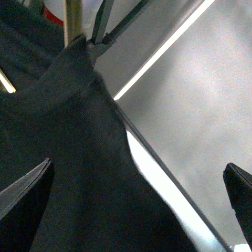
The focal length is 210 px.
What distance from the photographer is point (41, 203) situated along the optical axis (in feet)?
0.277

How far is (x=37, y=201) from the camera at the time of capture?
0.080 meters

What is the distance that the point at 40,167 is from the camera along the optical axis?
86mm

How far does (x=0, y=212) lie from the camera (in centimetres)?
6.2

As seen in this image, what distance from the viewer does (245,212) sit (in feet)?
0.280

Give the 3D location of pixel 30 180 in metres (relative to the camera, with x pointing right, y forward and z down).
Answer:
(-0.036, 0.077, 0.021)

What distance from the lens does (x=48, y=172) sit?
0.090 metres

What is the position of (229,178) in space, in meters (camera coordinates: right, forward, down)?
(0.047, 0.097, 0.024)

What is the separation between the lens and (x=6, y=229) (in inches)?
2.45

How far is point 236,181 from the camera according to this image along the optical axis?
0.091m

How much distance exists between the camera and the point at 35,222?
0.270 ft
